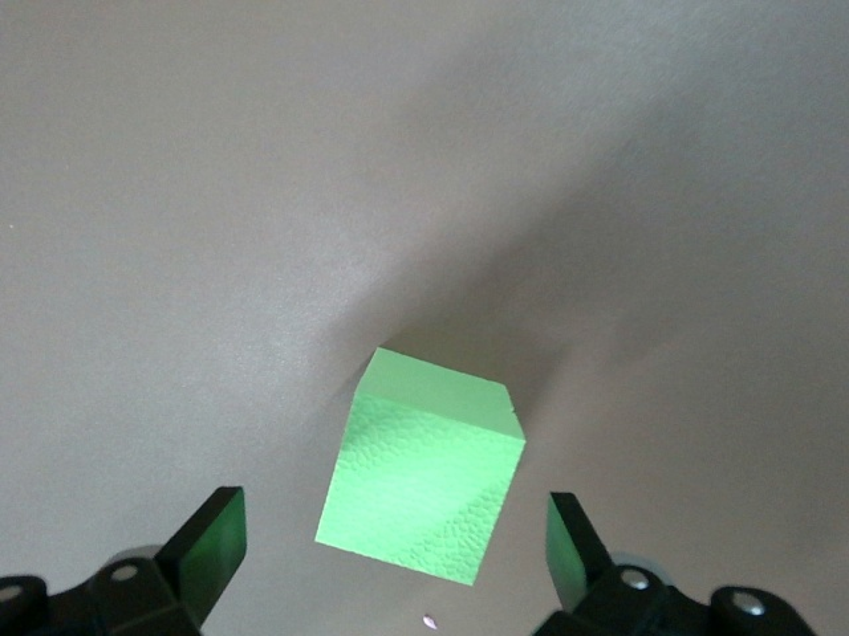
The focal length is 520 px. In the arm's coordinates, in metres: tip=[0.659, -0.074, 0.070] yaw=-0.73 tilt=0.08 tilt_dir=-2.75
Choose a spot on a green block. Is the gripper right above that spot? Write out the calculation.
Green block: at (434, 440)
Spot straight below the gripper: (401, 491)
Offset right in the image ≈ 0.012 m
Offset up in the image ≈ 0.019 m
Image right, in the arm's axes = (cos(yaw), sin(yaw)) = (cos(-0.73), sin(-0.73)) = (0.745, -0.667)
Image up, in the arm's axes = (-sin(yaw), cos(yaw)) = (0.667, 0.745)
Move = offset right * image right + offset up * image up = 0.012 * (0.745, -0.667) + 0.019 * (0.667, 0.745) = (0.022, 0.006) m
Target = tip + move = (0.659, -0.074) + (0.022, 0.006) = (0.681, -0.068) m
Length of the move = sqrt(0.022^2 + 0.006^2) = 0.023 m
Lined up (within 0.02 m)? 0.023 >= 0.02, so no
